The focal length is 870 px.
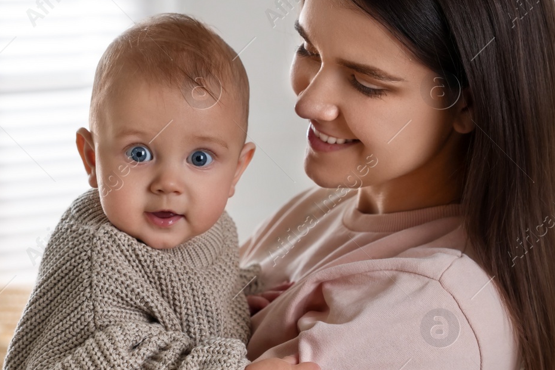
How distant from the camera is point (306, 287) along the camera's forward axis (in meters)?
1.06

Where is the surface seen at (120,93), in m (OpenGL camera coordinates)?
(-0.18, 0.10, -1.01)

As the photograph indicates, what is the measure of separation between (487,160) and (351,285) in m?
0.24

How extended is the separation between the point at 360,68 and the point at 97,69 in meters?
0.33

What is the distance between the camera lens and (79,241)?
3.35ft

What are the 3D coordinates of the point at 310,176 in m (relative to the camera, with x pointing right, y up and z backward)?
(0.04, 0.01, -1.13)

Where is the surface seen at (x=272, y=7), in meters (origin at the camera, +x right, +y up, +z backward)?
(-0.02, 0.71, -3.50)

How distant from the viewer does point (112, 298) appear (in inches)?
39.0

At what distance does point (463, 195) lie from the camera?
1091 mm

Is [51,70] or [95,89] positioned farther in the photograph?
[51,70]

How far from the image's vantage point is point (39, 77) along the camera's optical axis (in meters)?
3.35

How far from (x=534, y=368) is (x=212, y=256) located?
0.44 m

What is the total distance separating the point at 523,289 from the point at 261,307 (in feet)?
1.16

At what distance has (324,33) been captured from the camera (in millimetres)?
1061

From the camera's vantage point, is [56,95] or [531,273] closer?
[531,273]

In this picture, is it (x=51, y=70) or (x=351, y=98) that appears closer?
(x=351, y=98)

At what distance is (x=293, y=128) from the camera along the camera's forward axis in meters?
3.71

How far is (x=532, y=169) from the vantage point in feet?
3.48

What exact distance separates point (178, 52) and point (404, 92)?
0.89ft

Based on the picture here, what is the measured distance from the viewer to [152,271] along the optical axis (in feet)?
3.36

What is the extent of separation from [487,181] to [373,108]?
0.17 meters
